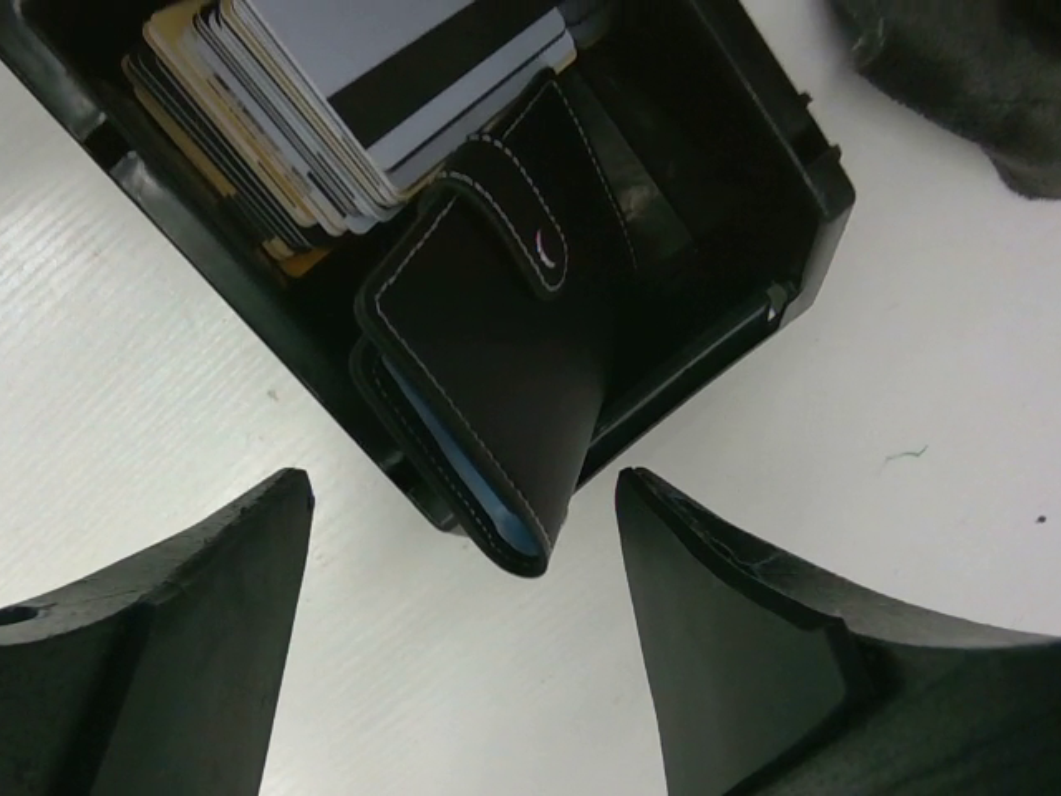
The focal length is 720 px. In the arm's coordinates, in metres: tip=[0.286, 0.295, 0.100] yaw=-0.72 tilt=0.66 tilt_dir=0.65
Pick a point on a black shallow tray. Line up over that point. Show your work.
Black shallow tray: at (703, 106)
Spot straight below the gripper: (459, 475)
Gap right in the picture ≈ 0.065 m
Gap up in the picture ≈ 0.080 m
Picture right, in the arm's axes = (cos(yaw), sin(yaw)) = (cos(-0.72), sin(-0.72)) = (0.752, -0.659)
Picture up, in the arm's axes = (-sin(yaw), cos(yaw)) = (0.659, 0.752)
Move = gap right × picture right + gap up × picture up = 0.065 × (0.752, -0.659) + 0.080 × (0.659, 0.752) = (0.102, 0.017) m
Target = tip + move = (0.286, 0.295) + (0.102, 0.017) = (0.388, 0.312) m
Distance to move = √(0.102² + 0.017²) = 0.103 m
Lined up before the move (within 0.02 m)? 0.103 ≥ 0.02, so no
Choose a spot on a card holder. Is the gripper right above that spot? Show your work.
Card holder: at (484, 302)
Spot straight below the gripper: (459, 475)
Gap right in the picture ≈ 0.007 m
Gap up in the picture ≈ 0.036 m
Picture right, in the arm's axes = (cos(yaw), sin(yaw)) = (cos(-0.72), sin(-0.72)) = (0.752, -0.659)
Picture up, in the arm's axes = (-sin(yaw), cos(yaw)) = (0.659, 0.752)
Move = gap right × picture right + gap up × picture up = 0.007 × (0.752, -0.659) + 0.036 × (0.659, 0.752) = (0.029, 0.022) m
Target = tip + move = (0.286, 0.295) + (0.029, 0.022) = (0.315, 0.317) m
Distance to move = √(0.029² + 0.022²) = 0.036 m
Lined up (within 0.02 m)? 0.036 ≥ 0.02, so no
